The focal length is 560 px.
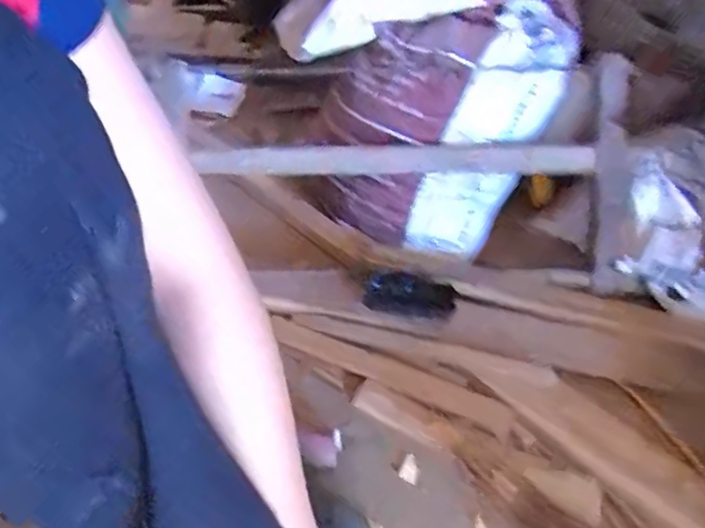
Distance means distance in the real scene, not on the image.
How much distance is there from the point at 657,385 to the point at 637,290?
14.8 cm

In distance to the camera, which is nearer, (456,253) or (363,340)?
(363,340)

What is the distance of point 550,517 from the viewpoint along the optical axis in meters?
0.518

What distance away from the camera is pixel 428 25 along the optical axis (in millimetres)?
729

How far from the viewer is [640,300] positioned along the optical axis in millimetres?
715

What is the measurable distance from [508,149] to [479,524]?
1.487 feet

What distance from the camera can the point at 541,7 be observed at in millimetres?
756

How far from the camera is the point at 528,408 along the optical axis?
2.032 feet

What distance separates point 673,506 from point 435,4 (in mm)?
650

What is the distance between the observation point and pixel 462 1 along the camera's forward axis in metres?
0.732

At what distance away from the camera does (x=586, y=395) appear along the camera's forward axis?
61.9 cm

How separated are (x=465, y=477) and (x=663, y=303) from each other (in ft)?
1.119

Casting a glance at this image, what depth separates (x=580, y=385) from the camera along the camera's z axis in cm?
62.9

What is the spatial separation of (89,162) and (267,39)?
128.4 cm

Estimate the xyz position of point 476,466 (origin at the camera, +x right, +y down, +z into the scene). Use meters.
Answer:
(0.123, 0.202, 0.567)

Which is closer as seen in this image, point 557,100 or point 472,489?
point 472,489

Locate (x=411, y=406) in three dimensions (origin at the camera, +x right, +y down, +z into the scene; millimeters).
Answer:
(66, 161, 638)

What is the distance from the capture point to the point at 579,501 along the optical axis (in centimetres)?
52.1

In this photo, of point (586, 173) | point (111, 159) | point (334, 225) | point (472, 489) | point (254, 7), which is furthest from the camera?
point (254, 7)

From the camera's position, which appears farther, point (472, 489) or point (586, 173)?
point (586, 173)

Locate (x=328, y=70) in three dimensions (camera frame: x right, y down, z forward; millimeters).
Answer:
(-35, -274, 797)

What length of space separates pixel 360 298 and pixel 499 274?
0.629 feet

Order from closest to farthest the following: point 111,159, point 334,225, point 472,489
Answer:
point 111,159
point 472,489
point 334,225
